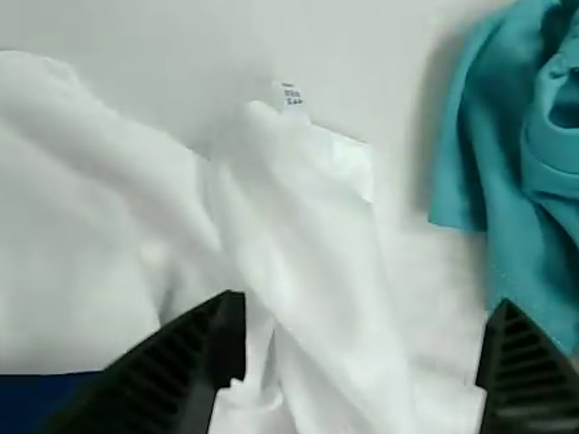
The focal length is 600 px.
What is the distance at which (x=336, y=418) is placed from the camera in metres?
0.215

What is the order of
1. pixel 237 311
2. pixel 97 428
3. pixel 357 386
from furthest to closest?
1. pixel 357 386
2. pixel 237 311
3. pixel 97 428

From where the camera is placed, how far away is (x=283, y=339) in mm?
214

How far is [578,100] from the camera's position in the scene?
23.4 centimetres

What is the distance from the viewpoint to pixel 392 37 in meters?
0.258

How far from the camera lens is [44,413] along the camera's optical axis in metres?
0.204

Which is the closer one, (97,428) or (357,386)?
(97,428)

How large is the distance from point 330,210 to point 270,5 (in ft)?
0.332

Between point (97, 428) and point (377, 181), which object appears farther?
point (377, 181)

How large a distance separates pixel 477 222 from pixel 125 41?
0.562ft

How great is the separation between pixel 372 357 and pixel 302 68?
126 millimetres

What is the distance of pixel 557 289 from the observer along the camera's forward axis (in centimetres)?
22.9

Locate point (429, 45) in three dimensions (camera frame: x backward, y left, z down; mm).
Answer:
(-257, -59, -72)

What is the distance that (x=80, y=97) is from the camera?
0.252 meters

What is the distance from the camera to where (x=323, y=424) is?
0.217 meters

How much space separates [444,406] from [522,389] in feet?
0.455

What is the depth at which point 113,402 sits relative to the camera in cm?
9.5

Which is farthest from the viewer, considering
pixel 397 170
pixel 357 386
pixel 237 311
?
pixel 397 170

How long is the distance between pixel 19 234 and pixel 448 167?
0.545 ft

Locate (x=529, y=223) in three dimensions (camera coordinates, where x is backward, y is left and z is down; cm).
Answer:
(-23.0, -9.1, 0.3)

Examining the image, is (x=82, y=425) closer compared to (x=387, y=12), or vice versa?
(x=82, y=425)

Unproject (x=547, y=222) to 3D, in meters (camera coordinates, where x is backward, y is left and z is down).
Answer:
(-0.232, -0.099, 0.002)

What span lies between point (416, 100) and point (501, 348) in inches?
6.37
